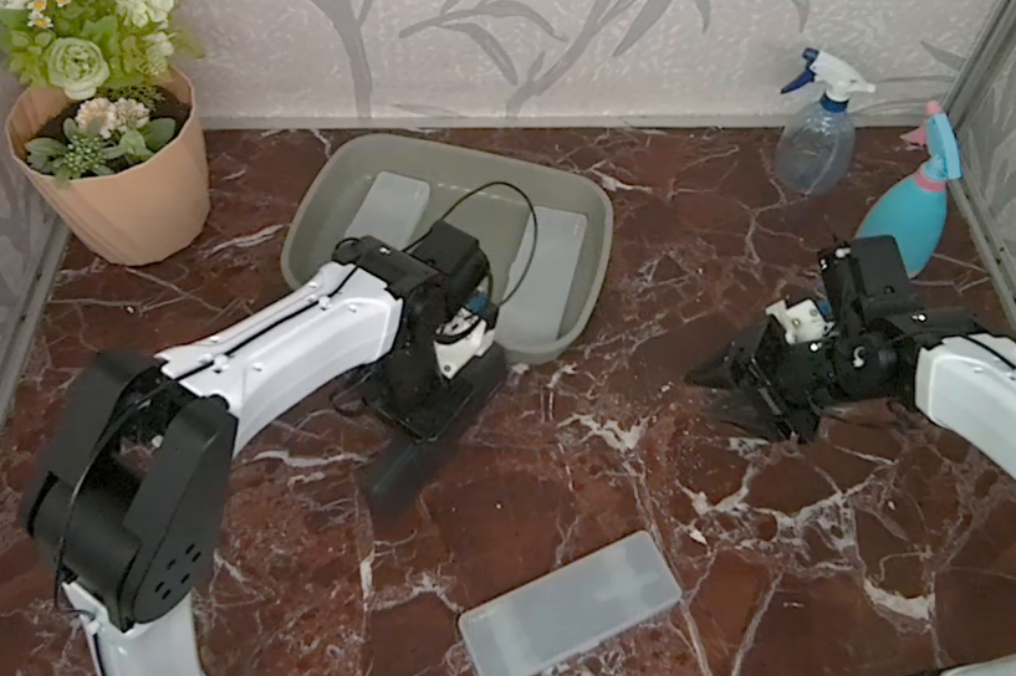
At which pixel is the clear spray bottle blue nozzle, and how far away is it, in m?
(816, 148), 1.167 m
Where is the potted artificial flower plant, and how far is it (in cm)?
(115, 136), 95.7 cm
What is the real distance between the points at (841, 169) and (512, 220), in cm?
42.5
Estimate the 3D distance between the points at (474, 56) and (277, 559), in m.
0.648
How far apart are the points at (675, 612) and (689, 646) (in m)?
0.030
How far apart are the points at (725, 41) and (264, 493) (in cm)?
78.2
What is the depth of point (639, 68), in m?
1.216
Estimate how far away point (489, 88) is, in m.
1.239
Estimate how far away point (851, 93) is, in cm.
106.2
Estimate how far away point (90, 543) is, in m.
0.485
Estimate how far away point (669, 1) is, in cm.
113.8
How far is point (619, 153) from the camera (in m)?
1.213
